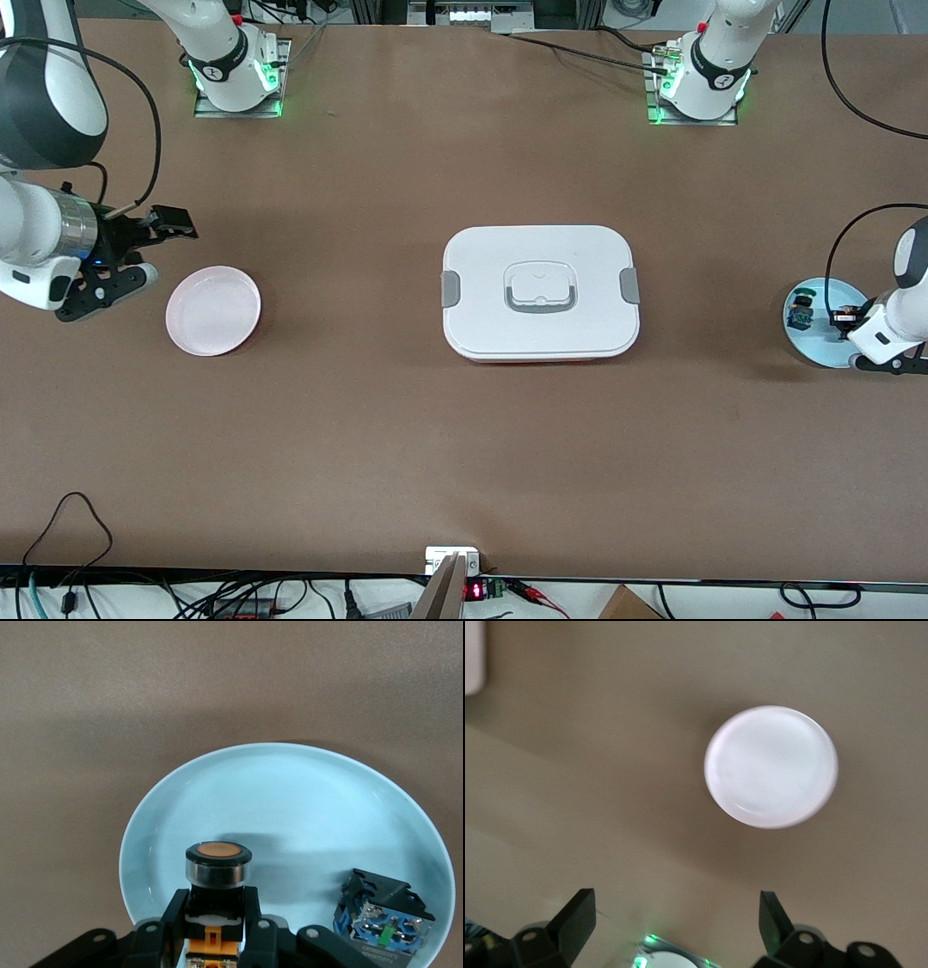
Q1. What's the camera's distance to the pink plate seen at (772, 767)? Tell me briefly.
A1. 420 mm, roughly.

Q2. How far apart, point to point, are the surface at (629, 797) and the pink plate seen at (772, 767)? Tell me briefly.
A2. 250 mm or so.

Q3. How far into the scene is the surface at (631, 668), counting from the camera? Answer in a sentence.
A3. It's roughly 408 mm from the lens.

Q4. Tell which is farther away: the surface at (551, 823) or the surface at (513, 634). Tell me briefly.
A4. The surface at (551, 823), by depth.

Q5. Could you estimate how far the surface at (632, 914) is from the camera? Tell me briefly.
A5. Looks like 614 mm.

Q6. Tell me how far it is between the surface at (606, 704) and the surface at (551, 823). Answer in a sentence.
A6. I'd say 279 mm.

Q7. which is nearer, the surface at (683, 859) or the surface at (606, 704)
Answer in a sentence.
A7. The surface at (606, 704) is nearer.

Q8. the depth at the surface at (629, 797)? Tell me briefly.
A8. Maybe 496 mm.

